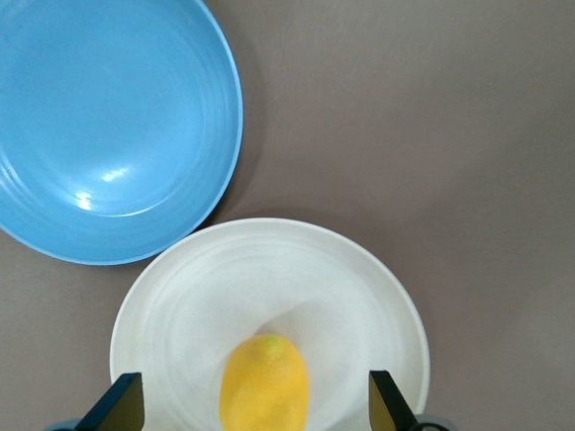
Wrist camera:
alignment offset from the tool axis to the lemon at (x=264, y=397): Right by 0.1 cm, down by 4.5 cm
side shift to align with the beige-pink plate at (x=358, y=296): Right by 6.5 cm
the beige-pink plate at (x=358, y=296) forward separation from the fingertips along the gripper's pointing direction: 10.2 cm
wrist image vertical delta from the gripper axis to the beige-pink plate at (x=358, y=296): Up by 0.8 cm
